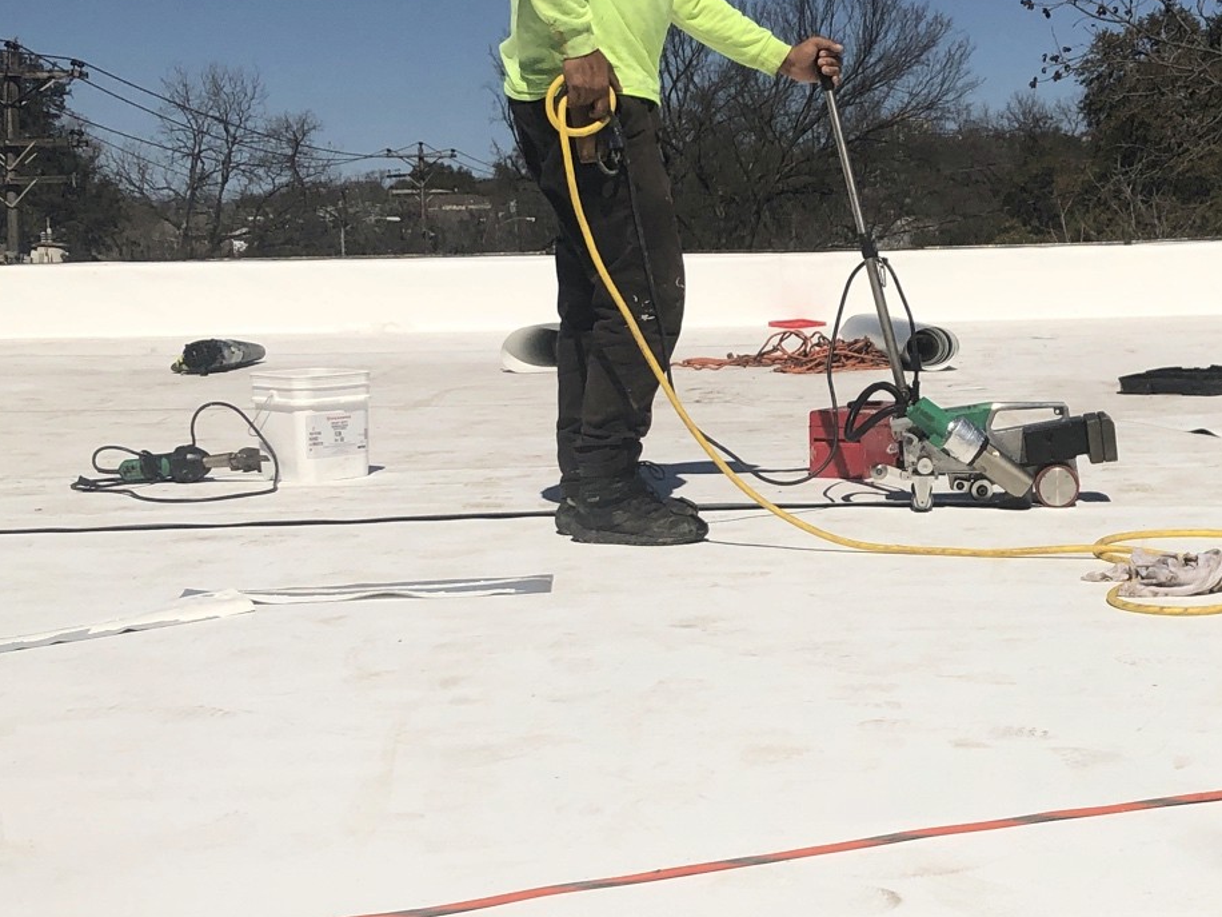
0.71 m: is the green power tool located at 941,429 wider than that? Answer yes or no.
No.

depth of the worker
It's 4.42 m away.

